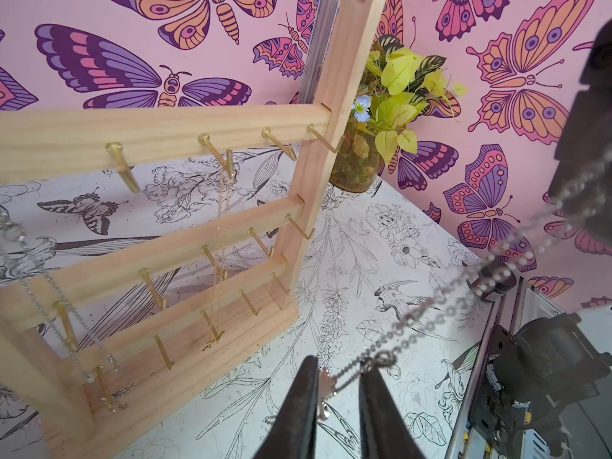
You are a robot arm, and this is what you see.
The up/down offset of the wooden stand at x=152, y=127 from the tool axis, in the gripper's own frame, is 7.1 cm up.
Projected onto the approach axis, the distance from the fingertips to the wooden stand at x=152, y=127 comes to 7.1 cm.
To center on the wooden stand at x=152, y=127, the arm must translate left.
